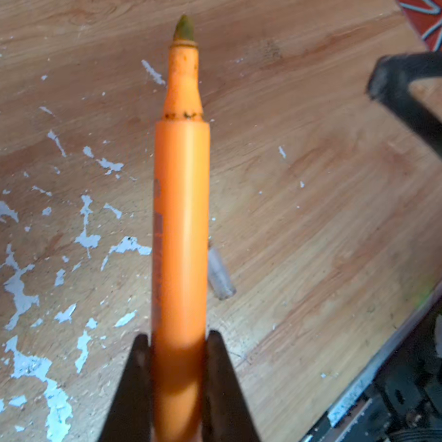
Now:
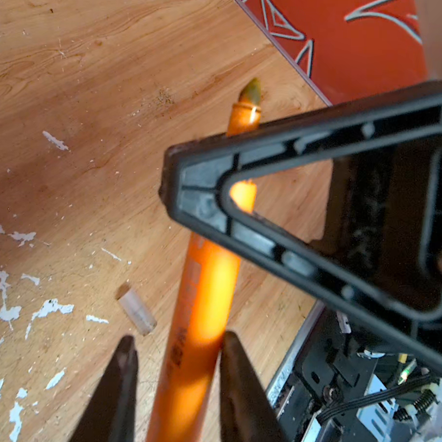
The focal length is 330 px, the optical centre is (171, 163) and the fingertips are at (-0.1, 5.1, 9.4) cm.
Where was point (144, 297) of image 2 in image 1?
[224, 260]
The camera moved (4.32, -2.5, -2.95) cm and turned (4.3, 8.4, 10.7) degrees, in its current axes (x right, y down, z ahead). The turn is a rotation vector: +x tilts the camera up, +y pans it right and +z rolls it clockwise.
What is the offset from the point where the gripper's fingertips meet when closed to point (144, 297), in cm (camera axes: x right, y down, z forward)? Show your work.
In image 1: (224, 260)
Lens distortion: small
Corrected for the turn = (224, 260) rotated by (-4.3, -8.4, -10.7) degrees = (196, 278)
Parallax in x = 196 - 144 = 52 px
Pixels from centre = 196 - 171 = 25 px
Depth = (focal length * move right - pixels from centre * move ahead) / parallax = (330 * 4.32 - 25 * (-2.95)) / 52 = (1425.6 - (-73.75)) / 52 = 1499.35 / 52 = 28.8 cm
Right of the camera ≈ -2.3 cm
Down from the camera ≈ 11.0 cm
From the fingertips = (right, down, depth) - fingertips = (-2.3, 11.0, 28.8) - (-0.1, 5.1, 9.4) = (-2.2, 5.9, 19.4) cm
Between the fingers? no
